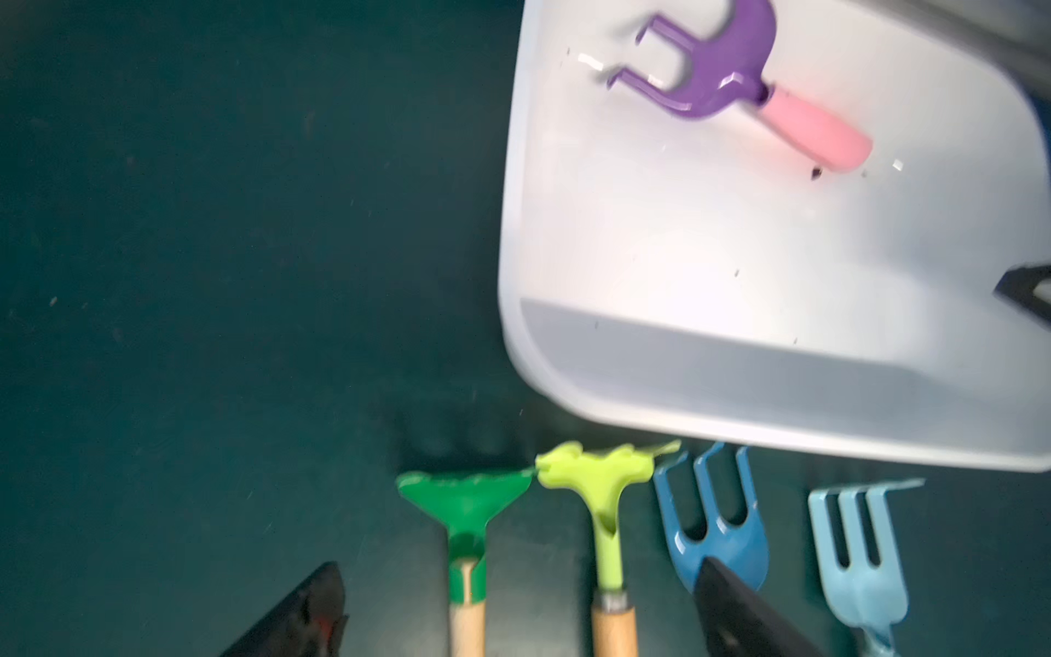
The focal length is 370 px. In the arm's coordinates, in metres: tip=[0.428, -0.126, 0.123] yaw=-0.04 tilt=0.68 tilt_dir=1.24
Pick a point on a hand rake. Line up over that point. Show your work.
Hand rake: pixel (739, 86)
Going straight down, the gripper lands at: (477, 480)
Gap right in the picture ≈ 0.162 m
Gap up in the picture ≈ 0.229 m
Picture right, in the arm's axes = (cos(yaw), sin(yaw)) = (cos(-0.04), sin(-0.04)) = (0.999, -0.040)
Picture up, in the arm's axes = (-sin(yaw), cos(yaw)) = (0.040, 0.999)
Move = gap right · picture right + gap up · picture up = 0.162 · (0.999, -0.040) + 0.229 · (0.040, 0.999) = (0.171, 0.222) m
Goal = tip + move = (0.428, -0.126) + (0.171, 0.222) = (0.599, 0.096) m
Length of the move = √(0.171² + 0.222²) = 0.280 m
Already lined up (within 0.02 m)? 0.280 ≥ 0.02, so no
